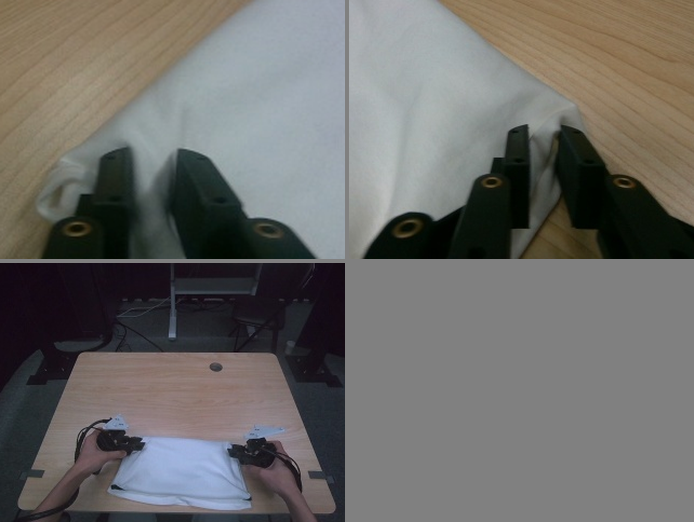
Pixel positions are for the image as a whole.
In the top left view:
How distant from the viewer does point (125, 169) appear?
86 millimetres

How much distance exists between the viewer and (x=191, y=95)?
0.428 ft

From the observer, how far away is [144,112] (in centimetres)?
11.7

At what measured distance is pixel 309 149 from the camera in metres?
0.134

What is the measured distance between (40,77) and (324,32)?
0.146 metres

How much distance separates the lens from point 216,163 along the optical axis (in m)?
0.114

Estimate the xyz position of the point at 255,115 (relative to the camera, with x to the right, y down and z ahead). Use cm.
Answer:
(3.2, -0.5, 13.7)

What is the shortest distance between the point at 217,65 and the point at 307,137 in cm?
4.7

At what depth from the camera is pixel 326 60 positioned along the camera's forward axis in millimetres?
177

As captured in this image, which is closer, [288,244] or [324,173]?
[288,244]

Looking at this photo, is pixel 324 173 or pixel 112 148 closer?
pixel 112 148

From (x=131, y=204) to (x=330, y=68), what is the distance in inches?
5.45

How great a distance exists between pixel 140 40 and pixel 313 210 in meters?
0.104

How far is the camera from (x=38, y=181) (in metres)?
0.104

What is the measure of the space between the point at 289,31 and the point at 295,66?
0.025 meters

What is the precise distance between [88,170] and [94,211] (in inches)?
1.12

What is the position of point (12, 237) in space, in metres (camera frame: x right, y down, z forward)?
(-0.050, 0.034, 0.095)

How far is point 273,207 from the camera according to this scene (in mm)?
108

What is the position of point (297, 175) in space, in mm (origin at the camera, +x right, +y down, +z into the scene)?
(43, 16, 122)

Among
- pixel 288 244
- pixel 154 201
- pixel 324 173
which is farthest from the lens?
pixel 324 173

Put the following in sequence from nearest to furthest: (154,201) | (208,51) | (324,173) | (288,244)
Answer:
1. (288,244)
2. (154,201)
3. (324,173)
4. (208,51)

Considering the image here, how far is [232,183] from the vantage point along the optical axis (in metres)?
0.110
